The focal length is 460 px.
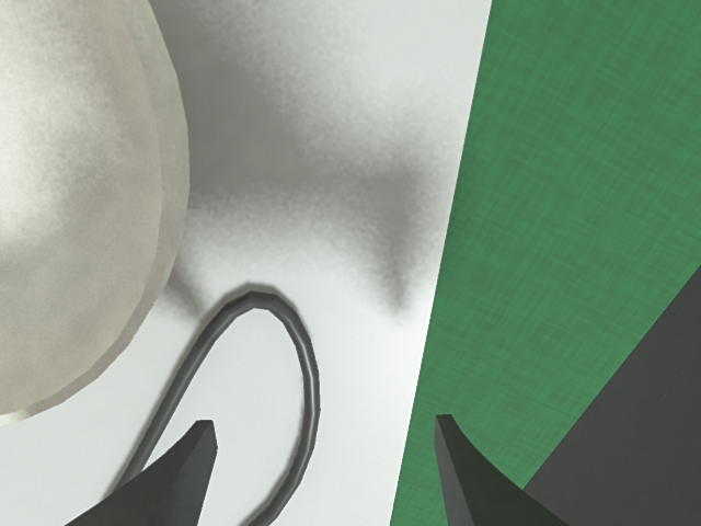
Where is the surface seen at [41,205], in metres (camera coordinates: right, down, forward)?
(-0.104, -0.019, 0.153)

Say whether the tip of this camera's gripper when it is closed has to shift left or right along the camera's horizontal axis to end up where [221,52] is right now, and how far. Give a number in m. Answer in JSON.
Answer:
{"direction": "left", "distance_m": 0.031}

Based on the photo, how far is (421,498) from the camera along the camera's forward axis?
0.673 ft

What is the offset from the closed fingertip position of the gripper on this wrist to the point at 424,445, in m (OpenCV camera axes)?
(0.040, 0.025, 0.051)

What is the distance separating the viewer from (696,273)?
84.4 centimetres

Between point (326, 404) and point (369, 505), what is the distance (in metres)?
0.058

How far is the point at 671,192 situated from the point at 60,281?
20.8cm

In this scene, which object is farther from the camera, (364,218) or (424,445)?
(424,445)

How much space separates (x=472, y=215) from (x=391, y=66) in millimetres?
56

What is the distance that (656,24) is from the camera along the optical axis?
13.8 cm

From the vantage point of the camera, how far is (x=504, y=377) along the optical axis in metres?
0.182

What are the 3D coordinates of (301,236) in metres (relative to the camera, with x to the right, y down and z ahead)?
(-0.017, -0.009, 0.161)

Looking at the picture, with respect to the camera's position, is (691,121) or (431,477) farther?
(431,477)

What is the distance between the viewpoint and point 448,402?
187 mm

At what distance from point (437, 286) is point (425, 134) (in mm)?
55

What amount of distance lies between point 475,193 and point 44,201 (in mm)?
146

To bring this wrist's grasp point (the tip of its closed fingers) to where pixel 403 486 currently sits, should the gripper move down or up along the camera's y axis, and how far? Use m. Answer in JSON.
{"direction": "down", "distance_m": 0.046}

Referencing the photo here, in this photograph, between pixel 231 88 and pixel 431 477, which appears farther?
pixel 431 477

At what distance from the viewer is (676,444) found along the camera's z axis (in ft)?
3.231

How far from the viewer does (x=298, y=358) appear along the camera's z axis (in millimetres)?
174

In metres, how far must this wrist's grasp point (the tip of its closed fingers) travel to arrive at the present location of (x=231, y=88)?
0.112

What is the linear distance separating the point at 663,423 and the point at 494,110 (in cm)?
109.6

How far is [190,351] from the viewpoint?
0.173m

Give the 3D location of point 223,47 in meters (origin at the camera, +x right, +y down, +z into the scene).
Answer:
(-0.039, -0.066, 0.140)

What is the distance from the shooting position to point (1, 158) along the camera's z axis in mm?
148
